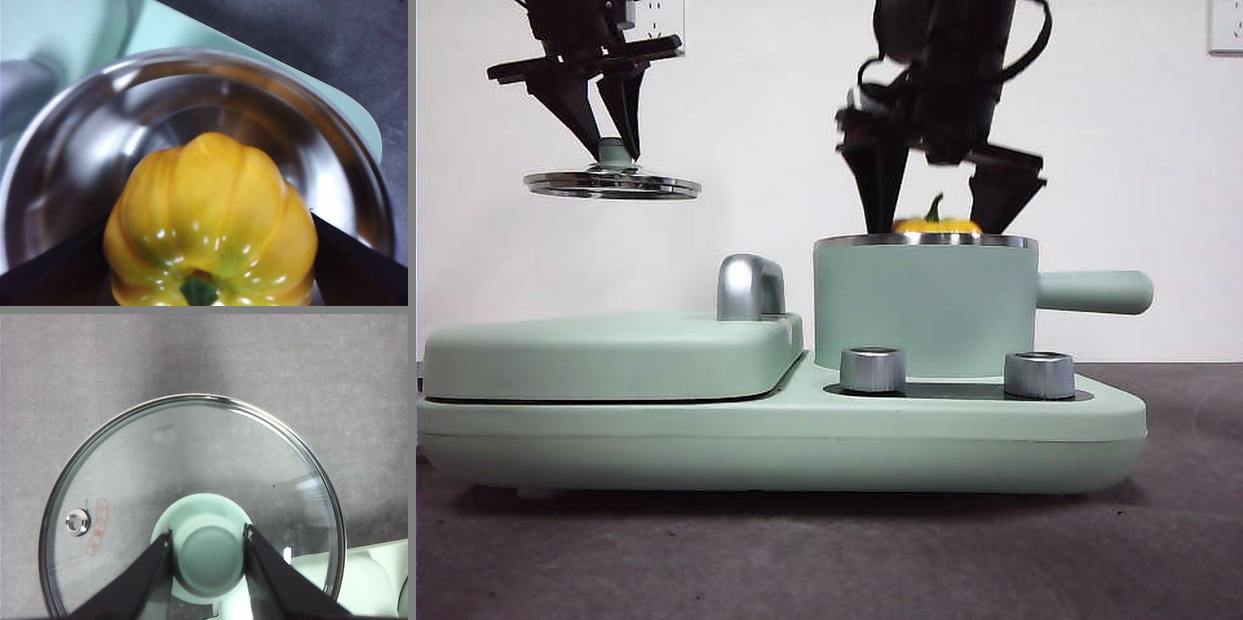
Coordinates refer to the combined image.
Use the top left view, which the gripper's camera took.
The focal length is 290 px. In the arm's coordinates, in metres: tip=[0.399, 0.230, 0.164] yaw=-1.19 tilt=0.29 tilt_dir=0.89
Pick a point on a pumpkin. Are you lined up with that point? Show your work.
Pumpkin: at (210, 220)
Where the gripper would land: (211, 221)
Error right in the picture ≈ 0.005 m
Error up in the picture ≈ 0.017 m
Picture right, in the arm's axes = (cos(yaw), sin(yaw)) = (cos(-1.19), sin(-1.19)) = (0.372, -0.928)
Picture up, in the arm's axes = (-sin(yaw), cos(yaw)) = (0.928, 0.372)
Move = error right × picture right + error up × picture up = 0.005 × (0.372, -0.928) + 0.017 × (0.928, 0.372) = (0.018, 0.002) m
Goal = tip + move = (0.399, 0.230) + (0.018, 0.002) = (0.417, 0.232) m
Distance to move = √(0.018² + 0.002²) = 0.018 m
Lined up (within 0.02 m)? 0.018 < 0.02, so yes
